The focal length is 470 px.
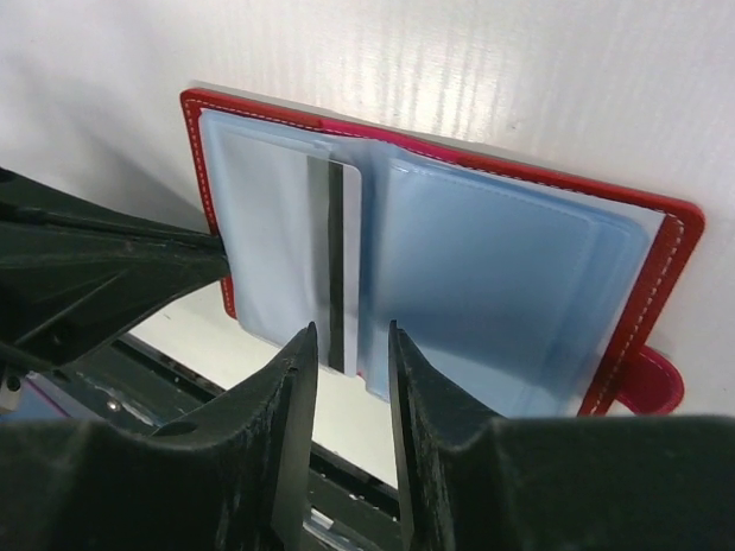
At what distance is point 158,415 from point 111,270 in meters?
0.22

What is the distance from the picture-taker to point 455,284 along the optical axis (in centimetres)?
13.6

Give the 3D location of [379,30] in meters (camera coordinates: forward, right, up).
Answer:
(0.118, 0.003, 0.062)

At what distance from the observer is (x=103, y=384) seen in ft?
1.24

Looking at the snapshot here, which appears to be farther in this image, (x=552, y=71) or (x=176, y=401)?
(x=176, y=401)

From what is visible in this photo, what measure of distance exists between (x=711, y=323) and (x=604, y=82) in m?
0.06

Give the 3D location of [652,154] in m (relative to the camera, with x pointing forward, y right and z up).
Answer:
(0.100, 0.062, 0.026)

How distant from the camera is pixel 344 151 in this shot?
0.13 metres

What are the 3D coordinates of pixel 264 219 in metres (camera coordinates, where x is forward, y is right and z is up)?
(0.164, -0.036, 0.020)

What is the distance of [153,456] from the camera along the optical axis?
1.53 inches

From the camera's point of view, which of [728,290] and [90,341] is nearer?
[728,290]

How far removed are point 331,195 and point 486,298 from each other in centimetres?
5.5

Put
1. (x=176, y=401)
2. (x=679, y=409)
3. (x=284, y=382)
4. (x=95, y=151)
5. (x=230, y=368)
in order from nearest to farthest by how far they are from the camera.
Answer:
(x=284, y=382) → (x=679, y=409) → (x=95, y=151) → (x=230, y=368) → (x=176, y=401)

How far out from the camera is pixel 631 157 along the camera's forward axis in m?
0.10

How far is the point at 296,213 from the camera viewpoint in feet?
0.51

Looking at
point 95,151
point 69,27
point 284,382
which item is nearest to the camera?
point 284,382

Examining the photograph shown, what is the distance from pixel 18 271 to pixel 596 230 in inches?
7.00

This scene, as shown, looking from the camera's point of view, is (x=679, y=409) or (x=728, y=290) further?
(x=679, y=409)

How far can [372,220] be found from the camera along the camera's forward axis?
141mm

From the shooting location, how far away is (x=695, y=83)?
0.297 ft

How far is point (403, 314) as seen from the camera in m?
0.15

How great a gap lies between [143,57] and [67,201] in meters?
0.06

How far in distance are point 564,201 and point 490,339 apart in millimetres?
48
